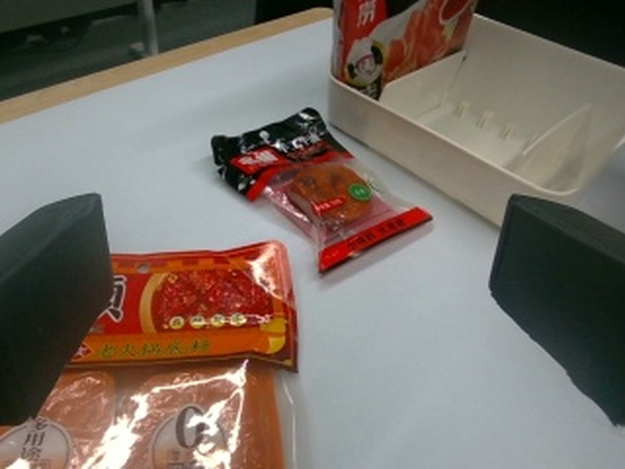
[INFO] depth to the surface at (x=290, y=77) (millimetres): 476
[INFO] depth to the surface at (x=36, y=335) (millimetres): 62
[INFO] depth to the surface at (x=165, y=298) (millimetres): 248
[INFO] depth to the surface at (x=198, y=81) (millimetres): 448
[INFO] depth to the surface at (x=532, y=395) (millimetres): 247
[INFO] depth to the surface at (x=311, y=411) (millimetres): 221
